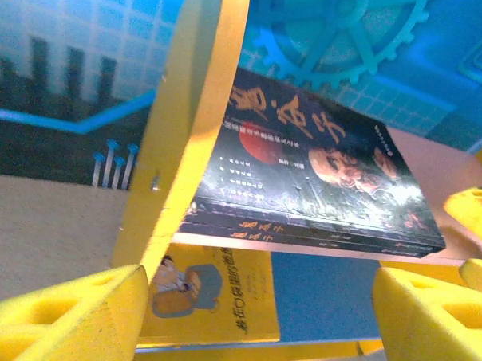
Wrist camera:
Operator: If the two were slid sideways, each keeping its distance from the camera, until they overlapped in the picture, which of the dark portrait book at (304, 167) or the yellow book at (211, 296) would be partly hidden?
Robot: the yellow book
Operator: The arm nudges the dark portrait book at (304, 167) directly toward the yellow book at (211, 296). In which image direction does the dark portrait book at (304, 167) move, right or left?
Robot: left
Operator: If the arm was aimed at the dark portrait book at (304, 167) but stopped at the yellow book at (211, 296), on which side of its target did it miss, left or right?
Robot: left
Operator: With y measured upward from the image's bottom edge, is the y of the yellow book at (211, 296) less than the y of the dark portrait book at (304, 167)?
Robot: yes
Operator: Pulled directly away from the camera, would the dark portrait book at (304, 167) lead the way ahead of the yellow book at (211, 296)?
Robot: no
